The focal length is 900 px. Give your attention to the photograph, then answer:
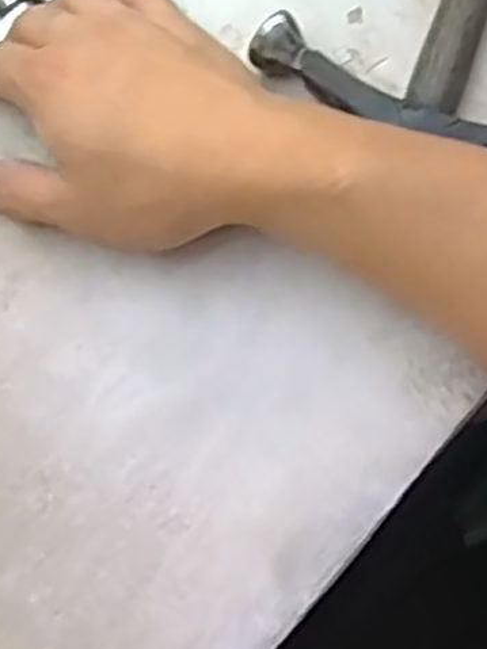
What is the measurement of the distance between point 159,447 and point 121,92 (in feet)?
0.461

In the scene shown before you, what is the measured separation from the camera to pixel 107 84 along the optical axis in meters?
0.340

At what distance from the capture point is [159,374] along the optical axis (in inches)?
14.95

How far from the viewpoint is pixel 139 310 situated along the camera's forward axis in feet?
1.260

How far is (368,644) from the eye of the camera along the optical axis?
0.540 m

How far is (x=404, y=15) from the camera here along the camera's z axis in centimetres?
39.3

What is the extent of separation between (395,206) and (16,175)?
0.160 m

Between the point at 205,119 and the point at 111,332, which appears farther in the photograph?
the point at 111,332

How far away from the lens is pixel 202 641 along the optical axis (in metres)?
0.360

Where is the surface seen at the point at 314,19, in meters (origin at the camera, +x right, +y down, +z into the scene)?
(0.032, -0.141, 0.401)

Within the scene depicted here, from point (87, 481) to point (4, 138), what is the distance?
0.491ft

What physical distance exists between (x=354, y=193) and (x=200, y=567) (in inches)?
6.09

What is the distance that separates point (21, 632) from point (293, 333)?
0.146 m

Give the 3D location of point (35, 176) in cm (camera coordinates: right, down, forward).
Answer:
(-8.2, -6.0, 36.9)

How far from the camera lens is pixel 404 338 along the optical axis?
36.4cm

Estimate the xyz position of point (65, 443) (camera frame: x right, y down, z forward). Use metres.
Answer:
(-0.069, 0.045, 0.385)

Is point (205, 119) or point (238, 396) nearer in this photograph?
point (205, 119)

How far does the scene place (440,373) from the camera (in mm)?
361

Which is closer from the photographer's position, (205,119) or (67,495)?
(205,119)

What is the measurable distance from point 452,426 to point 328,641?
22.1 centimetres

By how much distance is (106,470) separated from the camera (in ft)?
1.250
